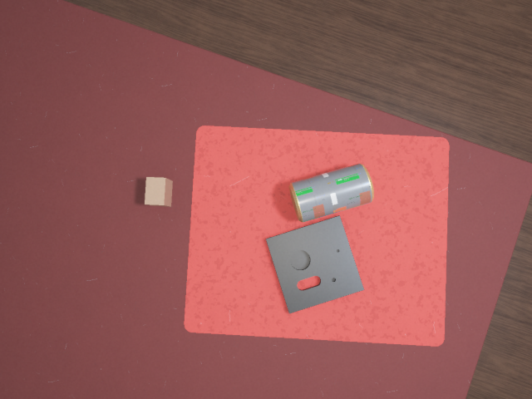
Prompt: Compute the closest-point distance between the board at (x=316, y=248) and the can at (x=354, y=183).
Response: 0.012 m.

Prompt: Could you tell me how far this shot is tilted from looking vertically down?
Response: 4°.

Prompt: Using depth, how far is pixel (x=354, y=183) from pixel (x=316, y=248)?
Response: 0.128 m.

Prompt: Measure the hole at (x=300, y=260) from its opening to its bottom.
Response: 0.009 m.

